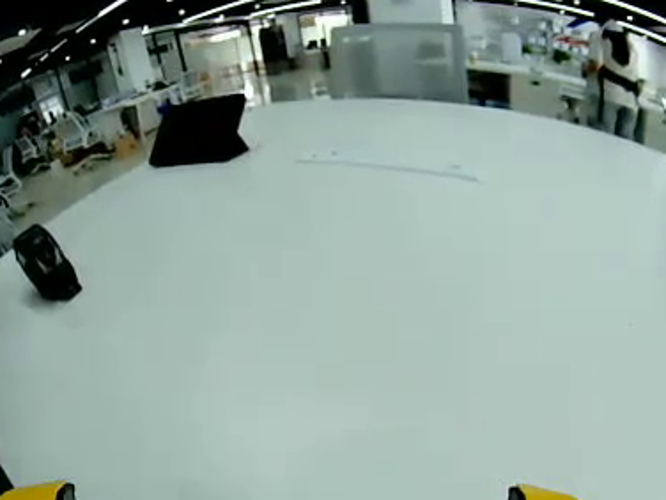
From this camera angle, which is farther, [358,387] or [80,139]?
[80,139]

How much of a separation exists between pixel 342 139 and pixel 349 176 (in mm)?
184

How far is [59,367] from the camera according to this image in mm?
257

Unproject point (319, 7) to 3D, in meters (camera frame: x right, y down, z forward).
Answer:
(-0.092, -3.883, 5.115)

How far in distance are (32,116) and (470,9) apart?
20.798 ft

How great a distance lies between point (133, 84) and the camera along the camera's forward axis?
4.564 m

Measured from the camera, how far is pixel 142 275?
362 millimetres

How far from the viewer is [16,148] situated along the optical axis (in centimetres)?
384.9

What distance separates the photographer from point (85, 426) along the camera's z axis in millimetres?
206

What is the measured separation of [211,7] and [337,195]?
6.261 m

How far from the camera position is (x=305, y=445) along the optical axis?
193 mm

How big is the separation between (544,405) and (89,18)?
6.144 m

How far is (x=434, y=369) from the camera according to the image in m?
0.232

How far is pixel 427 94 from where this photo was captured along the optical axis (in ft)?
3.657

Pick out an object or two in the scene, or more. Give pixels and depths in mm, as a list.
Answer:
- tape measure (48, 261): 347 mm

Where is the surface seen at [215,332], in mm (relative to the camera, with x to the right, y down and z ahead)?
(-92, 64, 280)

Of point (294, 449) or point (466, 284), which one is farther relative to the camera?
point (466, 284)

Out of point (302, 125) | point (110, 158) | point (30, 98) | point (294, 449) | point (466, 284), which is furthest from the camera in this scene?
point (30, 98)
